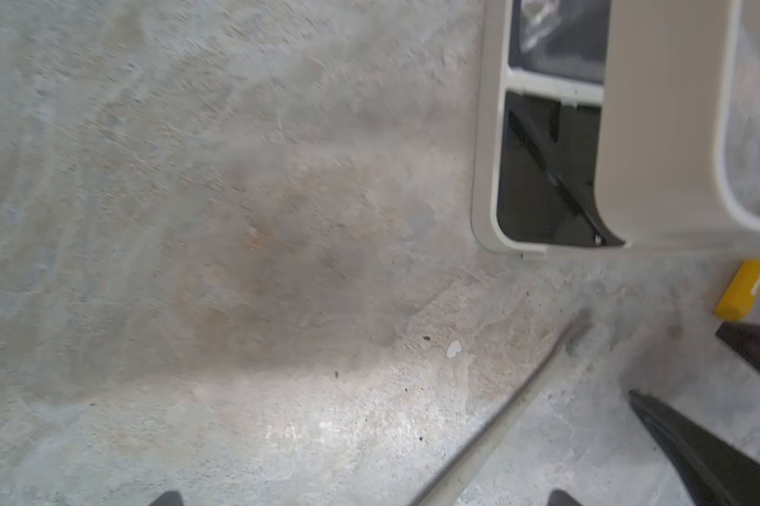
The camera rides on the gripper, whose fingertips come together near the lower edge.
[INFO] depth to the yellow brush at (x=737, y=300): 21.2 cm.
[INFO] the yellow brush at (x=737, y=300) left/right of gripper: Right.
